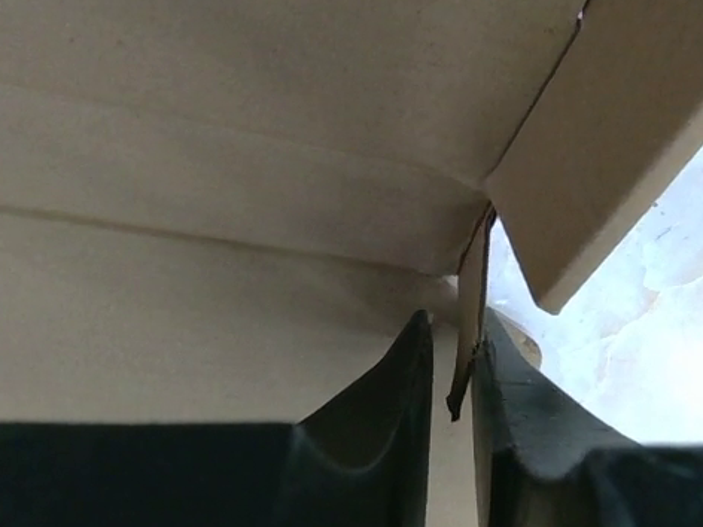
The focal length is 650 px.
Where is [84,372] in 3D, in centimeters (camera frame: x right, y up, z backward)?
(-5.8, -2.4, -15.4)

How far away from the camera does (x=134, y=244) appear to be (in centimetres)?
15.0

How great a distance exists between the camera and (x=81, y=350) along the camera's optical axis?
0.153 metres

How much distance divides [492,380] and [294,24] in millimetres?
74

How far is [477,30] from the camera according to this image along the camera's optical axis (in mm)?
114

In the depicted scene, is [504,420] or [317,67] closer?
[504,420]

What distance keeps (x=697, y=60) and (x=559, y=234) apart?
38 millimetres

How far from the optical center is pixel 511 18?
0.111 metres

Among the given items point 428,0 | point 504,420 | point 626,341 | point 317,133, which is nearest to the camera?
point 504,420

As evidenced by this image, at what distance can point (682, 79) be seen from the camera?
80mm

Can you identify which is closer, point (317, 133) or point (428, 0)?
point (428, 0)

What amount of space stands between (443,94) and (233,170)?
1.89 inches

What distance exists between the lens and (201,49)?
126mm

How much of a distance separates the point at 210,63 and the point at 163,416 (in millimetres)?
79

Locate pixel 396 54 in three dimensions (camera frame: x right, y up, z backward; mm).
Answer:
(9, 40, -121)

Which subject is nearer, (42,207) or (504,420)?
(504,420)

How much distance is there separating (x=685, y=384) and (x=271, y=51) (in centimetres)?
13.2

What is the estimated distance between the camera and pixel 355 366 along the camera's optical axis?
154mm

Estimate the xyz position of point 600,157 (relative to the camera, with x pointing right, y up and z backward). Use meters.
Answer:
(0.040, 0.017, -0.098)

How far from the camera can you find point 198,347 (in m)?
0.152

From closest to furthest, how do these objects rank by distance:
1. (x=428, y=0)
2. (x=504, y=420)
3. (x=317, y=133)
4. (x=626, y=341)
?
(x=504, y=420) → (x=428, y=0) → (x=317, y=133) → (x=626, y=341)

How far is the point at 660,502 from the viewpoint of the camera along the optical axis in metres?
0.030
